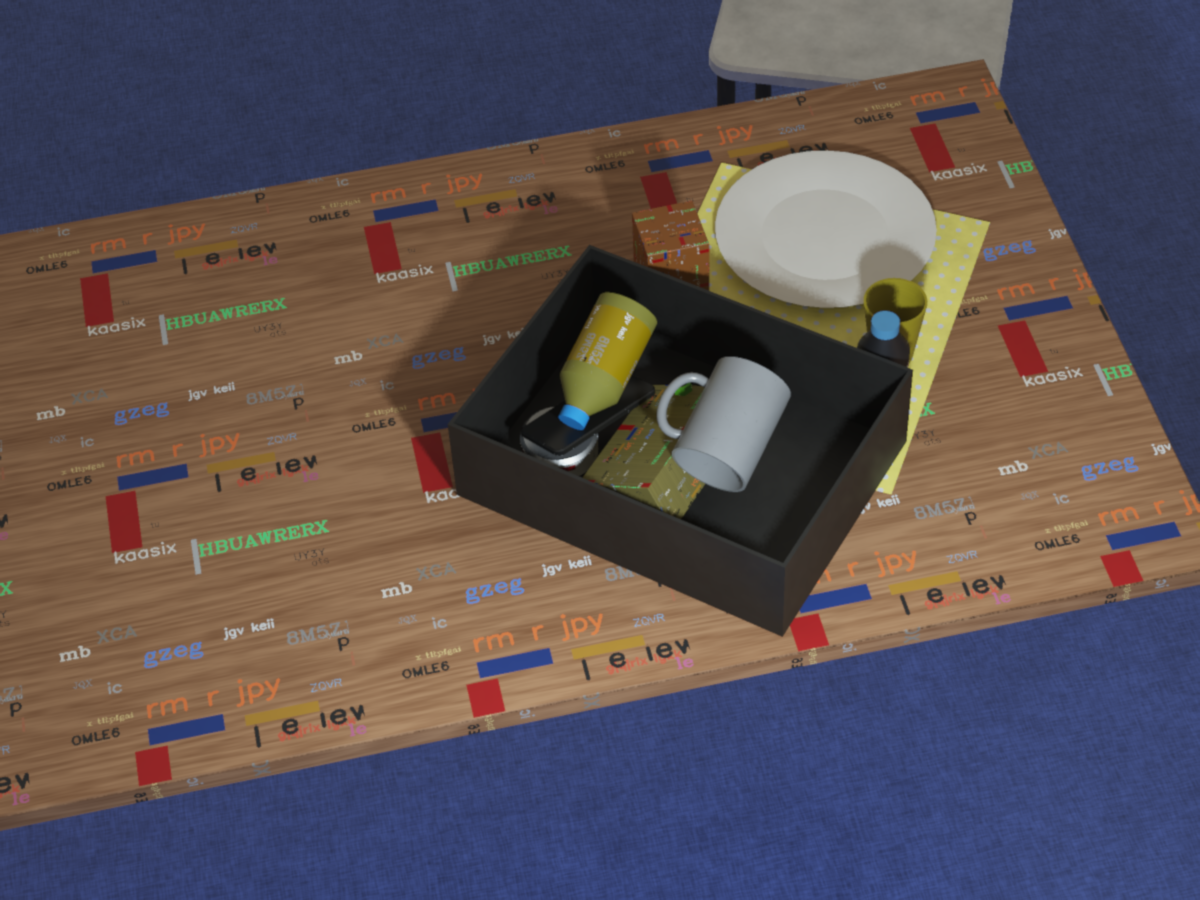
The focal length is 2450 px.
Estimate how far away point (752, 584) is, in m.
2.50
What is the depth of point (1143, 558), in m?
2.59
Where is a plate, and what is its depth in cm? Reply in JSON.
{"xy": [824, 227], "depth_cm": 291.5}
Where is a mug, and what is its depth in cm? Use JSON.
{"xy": [726, 422], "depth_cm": 252.6}
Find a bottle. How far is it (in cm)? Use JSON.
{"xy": [604, 357], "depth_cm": 261.0}
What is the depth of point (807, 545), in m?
2.50
